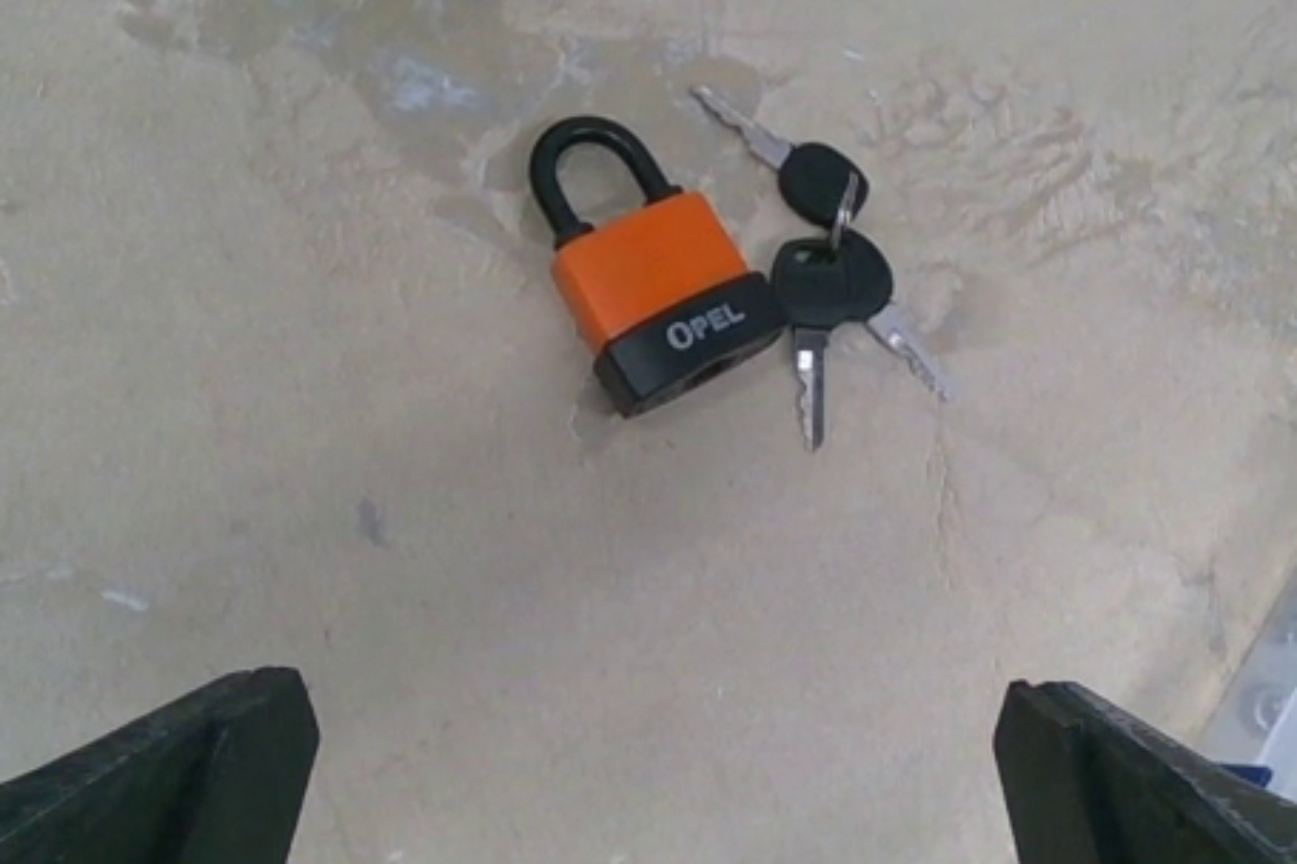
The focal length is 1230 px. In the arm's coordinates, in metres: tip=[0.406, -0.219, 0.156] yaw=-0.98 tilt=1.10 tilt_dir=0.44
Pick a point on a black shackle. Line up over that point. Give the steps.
Black shackle: at (585, 129)
Going straight down, the gripper lands at: (490, 746)
Gap right in the picture ≈ 0.013 m
Gap up in the picture ≈ 0.150 m
Picture right, in the arm's axes = (cos(yaw), sin(yaw)) = (cos(-0.98), sin(-0.98)) = (0.557, -0.830)
Picture up, in the arm's axes = (-sin(yaw), cos(yaw)) = (0.830, 0.557)
Move = gap right × picture right + gap up × picture up = 0.013 × (0.557, -0.830) + 0.150 × (0.830, 0.557) = (0.132, 0.073) m
Target = tip + move = (0.406, -0.219) + (0.132, 0.073) = (0.538, -0.146) m
Length of the move = √(0.132² + 0.073²) = 0.151 m
Already lined up (within 0.02 m)? 0.151 ≥ 0.02, so no
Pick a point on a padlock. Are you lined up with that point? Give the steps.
Padlock: at (677, 315)
Going straight down, the gripper lands at: (490, 746)
Gap right in the picture ≈ 0.034 m
Gap up in the picture ≈ 0.099 m
Picture right, in the arm's axes = (cos(yaw), sin(yaw)) = (cos(-0.98), sin(-0.98)) = (0.557, -0.830)
Picture up, in the arm's axes = (-sin(yaw), cos(yaw)) = (0.830, 0.557)
Move = gap right × picture right + gap up × picture up = 0.034 × (0.557, -0.830) + 0.099 × (0.830, 0.557) = (0.101, 0.027) m
Target = tip + move = (0.406, -0.219) + (0.101, 0.027) = (0.507, -0.192) m
Length of the move = √(0.101² + 0.027²) = 0.105 m
Lined up (within 0.02 m)? 0.105 ≥ 0.02, so no
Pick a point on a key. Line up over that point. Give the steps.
Key: at (810, 166)
Going straight down, the gripper lands at: (490, 746)
Gap right in the picture ≈ 0.075 m
Gap up in the picture ≈ 0.153 m
Picture right, in the arm's axes = (cos(yaw), sin(yaw)) = (cos(-0.98), sin(-0.98)) = (0.557, -0.830)
Picture up, in the arm's axes = (-sin(yaw), cos(yaw)) = (0.830, 0.557)
Move = gap right × picture right + gap up × picture up = 0.075 × (0.557, -0.830) + 0.153 × (0.830, 0.557) = (0.169, 0.023) m
Target = tip + move = (0.406, -0.219) + (0.169, 0.023) = (0.575, -0.196) m
Length of the move = √(0.169² + 0.023²) = 0.171 m
Already lined up (within 0.02 m)? 0.171 ≥ 0.02, so no
